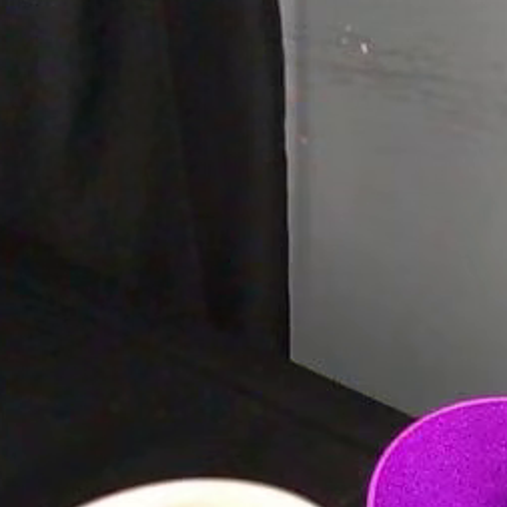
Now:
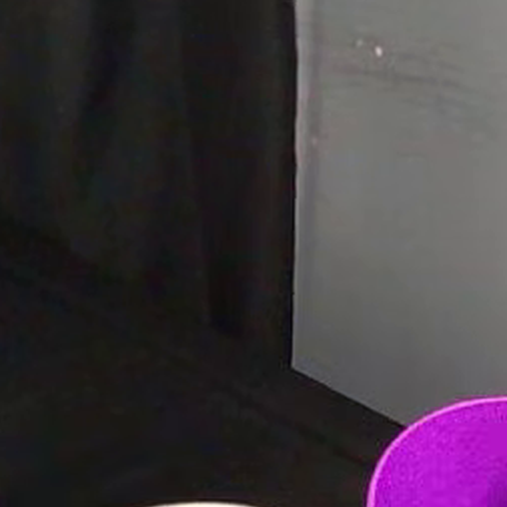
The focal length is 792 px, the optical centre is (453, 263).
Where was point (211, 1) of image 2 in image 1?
[197, 3]
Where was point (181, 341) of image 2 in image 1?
[177, 337]
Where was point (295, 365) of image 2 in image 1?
[293, 358]
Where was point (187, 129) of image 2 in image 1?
[178, 131]
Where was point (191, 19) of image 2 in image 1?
[178, 22]
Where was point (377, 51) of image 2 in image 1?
[363, 47]
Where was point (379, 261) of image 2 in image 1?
[373, 256]
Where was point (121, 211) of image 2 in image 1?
[115, 215]
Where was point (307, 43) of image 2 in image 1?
[294, 42]
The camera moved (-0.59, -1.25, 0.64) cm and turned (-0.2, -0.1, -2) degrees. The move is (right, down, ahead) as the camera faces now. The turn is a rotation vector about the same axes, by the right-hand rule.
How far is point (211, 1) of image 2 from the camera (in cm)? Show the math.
Match in image 1: (197, 3)
Lens distortion: small
Without the rotation = (197, 3) rotated by (0.2, 0.1, 2) degrees = (208, -9)
Disparity in y = -9 - 1 = -10 px
Pixels from centre = -9 - 263 = -272 px
Depth = (focal length · move down - pixels from centre · move ahead) / disparity = (792 · (-1.25) - (-272) · 0.64) / (-10) = (-990 - (-174.08)) / (-10) = -815.92 / (-10) = 81.6 cm
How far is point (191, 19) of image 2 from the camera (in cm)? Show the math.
Match in image 1: (178, 22)
Lens distortion: small
Without the rotation = (178, 22) rotated by (0.2, 0.1, 2) degrees = (188, 10)
Disparity in y = 10 - 19 = -9 px, too small to triangulate
Depth ≈ 83.0 cm
